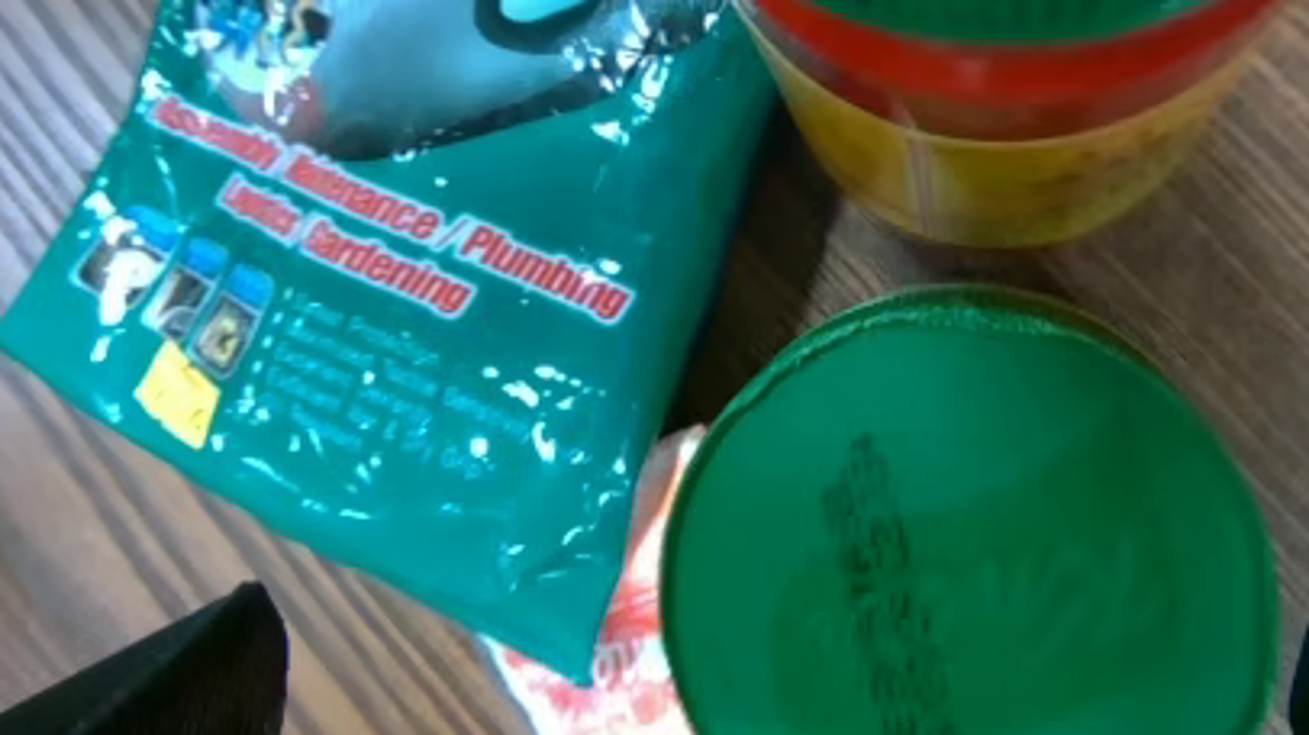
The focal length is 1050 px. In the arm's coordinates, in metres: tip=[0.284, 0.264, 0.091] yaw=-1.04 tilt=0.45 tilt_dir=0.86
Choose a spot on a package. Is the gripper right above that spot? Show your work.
Package: pixel (365, 291)
Spot straight below the gripper: (816, 585)
Error right in the picture ≈ -0.084 m
Error up in the picture ≈ 0.030 m
Picture right, in the arm's axes = (cos(yaw), sin(yaw)) = (cos(-1.04), sin(-1.04)) = (0.506, -0.862)
Picture up, in the arm's axes = (-sin(yaw), cos(yaw)) = (0.862, 0.506)
Move = error right · picture right + error up · picture up = -0.084 · (0.506, -0.862) + 0.030 · (0.862, 0.506) = (-0.017, 0.088) m
Goal = tip + move = (0.284, 0.264) + (-0.017, 0.088) = (0.267, 0.352) m
Distance to move = √((-0.017)² + 0.088²) = 0.090 m
Lined up (within 0.02 m)? 0.090 ≥ 0.02, so no
